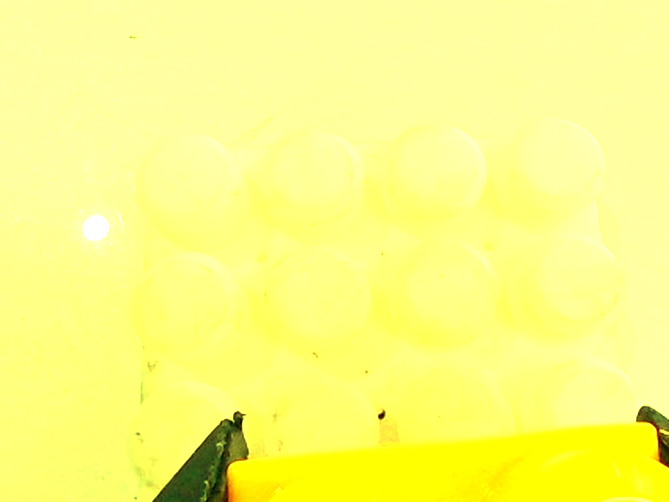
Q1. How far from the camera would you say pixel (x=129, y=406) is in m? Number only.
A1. 0.176

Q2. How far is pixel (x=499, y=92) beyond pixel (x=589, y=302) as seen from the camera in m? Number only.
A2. 0.049

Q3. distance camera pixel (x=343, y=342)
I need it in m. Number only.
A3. 0.152

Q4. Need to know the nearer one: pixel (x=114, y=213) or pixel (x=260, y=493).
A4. pixel (x=260, y=493)

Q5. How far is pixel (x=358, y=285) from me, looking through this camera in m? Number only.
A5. 0.154

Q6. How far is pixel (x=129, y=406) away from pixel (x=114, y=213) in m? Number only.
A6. 0.058

